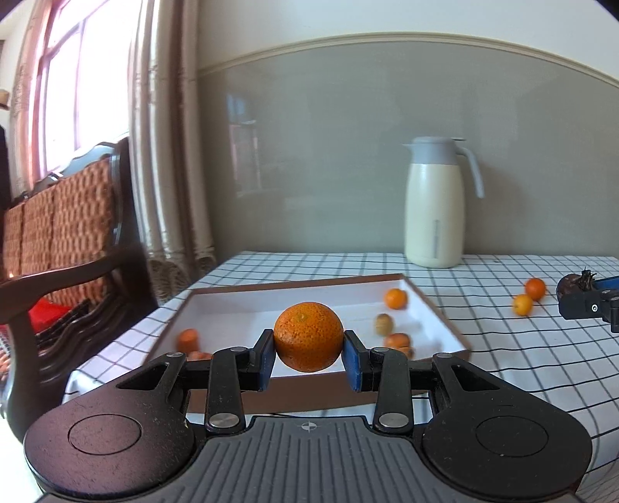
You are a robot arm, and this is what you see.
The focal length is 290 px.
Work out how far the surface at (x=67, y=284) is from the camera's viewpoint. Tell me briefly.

Close to 49.9 centimeters.

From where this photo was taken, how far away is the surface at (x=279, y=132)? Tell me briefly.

About 69.5 centimeters.

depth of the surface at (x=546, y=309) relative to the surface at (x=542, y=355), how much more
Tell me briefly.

9.5 centimeters behind.

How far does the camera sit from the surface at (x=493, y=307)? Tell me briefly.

Roughly 40.2 centimeters from the viewpoint.

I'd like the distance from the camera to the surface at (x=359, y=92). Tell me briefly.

It's 61.3 centimeters away.

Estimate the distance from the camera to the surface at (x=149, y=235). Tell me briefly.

It's roughly 69.7 centimeters from the lens.

